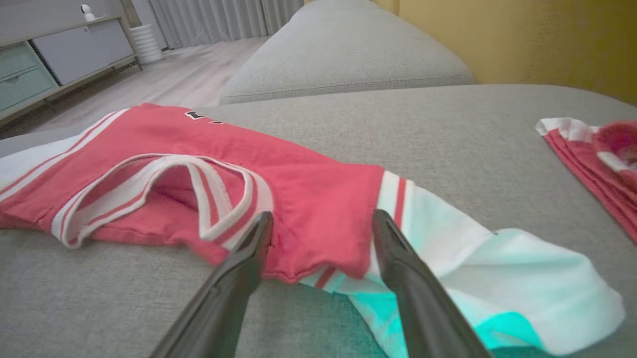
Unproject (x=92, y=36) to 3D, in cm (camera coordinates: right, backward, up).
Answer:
(-187.0, -191.1, 134.7)

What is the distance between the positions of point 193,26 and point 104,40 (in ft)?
4.492

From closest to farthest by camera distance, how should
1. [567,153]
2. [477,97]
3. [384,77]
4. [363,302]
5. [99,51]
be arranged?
[363,302], [567,153], [477,97], [384,77], [99,51]

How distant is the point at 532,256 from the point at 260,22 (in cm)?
376.2

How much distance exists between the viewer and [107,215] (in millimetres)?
151

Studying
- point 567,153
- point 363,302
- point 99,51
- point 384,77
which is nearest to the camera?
point 363,302

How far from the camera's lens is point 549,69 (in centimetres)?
38.8

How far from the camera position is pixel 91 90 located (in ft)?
6.966

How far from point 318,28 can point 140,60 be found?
2810mm

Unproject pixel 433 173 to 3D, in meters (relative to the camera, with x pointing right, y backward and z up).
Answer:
(0.080, -0.172, 0.018)

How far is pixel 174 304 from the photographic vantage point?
4.82 inches

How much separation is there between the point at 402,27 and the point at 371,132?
693 mm

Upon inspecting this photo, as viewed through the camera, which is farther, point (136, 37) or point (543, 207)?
point (136, 37)

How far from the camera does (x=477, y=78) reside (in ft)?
1.673

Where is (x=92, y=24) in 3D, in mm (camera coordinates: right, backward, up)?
(-1867, -1904, 1447)

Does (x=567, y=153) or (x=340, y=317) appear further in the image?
(x=567, y=153)

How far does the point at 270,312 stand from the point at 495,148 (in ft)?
0.658

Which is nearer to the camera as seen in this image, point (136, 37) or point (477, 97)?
point (477, 97)

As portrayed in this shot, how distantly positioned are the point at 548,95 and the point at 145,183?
1.345ft

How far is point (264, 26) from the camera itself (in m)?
3.037

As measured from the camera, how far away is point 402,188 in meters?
0.127

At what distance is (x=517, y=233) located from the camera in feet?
0.379

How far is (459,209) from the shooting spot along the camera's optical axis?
0.482 feet
